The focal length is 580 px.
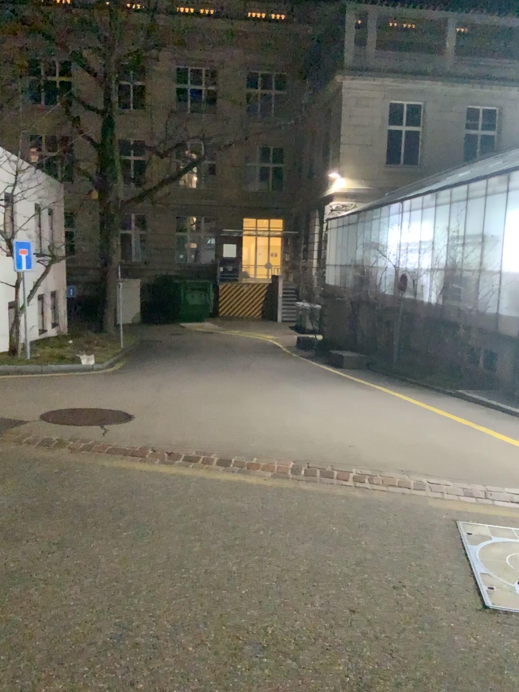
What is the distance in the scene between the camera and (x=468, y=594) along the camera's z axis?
3.12 metres

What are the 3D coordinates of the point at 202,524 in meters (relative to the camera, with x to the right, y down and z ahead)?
(-0.37, 1.22, 3.79)

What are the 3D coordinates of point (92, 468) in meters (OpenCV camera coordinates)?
(-1.35, 1.05, 4.66)

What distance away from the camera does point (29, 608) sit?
9.04 feet

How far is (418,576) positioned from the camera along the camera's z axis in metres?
3.28

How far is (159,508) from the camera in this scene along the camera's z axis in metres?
3.99

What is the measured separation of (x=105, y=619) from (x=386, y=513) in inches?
85.2

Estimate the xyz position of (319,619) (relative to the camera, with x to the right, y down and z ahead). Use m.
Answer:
(0.30, 1.38, 2.82)

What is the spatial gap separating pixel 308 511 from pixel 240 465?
95 centimetres

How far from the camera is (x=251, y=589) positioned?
3045mm

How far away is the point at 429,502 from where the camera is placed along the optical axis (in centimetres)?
434

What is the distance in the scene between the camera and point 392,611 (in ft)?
9.59

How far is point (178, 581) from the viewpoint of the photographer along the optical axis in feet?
10.1

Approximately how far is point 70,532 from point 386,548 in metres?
1.96

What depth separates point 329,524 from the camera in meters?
3.90
